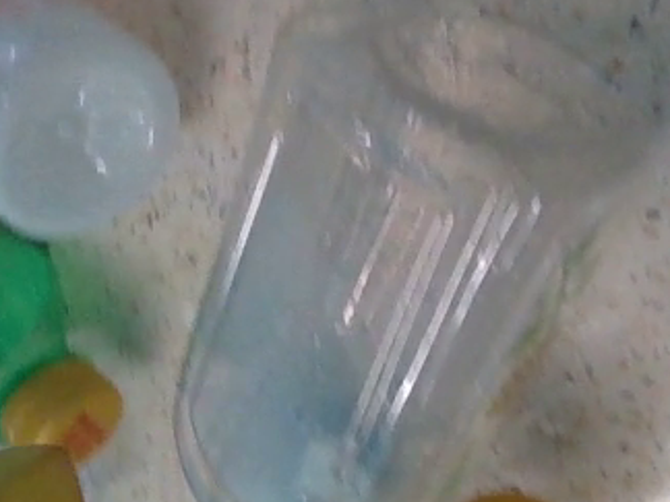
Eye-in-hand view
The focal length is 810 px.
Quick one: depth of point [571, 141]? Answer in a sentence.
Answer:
Point [571, 141] has a depth from the camera of 15.8 cm.
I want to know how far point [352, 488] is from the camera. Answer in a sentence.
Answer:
Point [352, 488] appears at a camera distance of 14.4 cm.
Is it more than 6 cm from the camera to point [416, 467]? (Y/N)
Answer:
Y
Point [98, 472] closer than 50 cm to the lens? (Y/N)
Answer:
Y
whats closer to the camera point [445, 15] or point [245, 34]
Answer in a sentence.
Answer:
Between point [445, 15] and point [245, 34], the one closer to the camera is point [445, 15].
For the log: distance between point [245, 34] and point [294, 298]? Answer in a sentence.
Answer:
Measured point to point, point [245, 34] and point [294, 298] are 9.3 cm apart.
